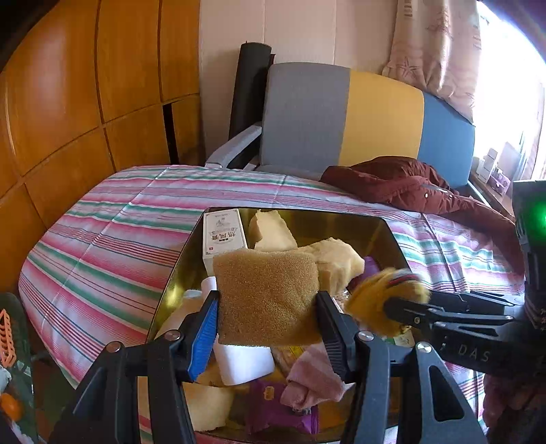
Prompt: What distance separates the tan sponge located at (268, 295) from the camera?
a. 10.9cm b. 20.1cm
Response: a

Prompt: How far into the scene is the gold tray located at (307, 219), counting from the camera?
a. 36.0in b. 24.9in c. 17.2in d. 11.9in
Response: d

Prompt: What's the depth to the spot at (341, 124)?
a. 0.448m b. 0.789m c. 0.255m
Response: b

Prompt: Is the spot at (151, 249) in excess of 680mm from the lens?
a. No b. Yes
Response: a

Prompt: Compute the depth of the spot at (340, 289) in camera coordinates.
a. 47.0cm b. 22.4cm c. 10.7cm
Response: b

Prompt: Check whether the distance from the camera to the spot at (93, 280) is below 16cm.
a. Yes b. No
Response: b

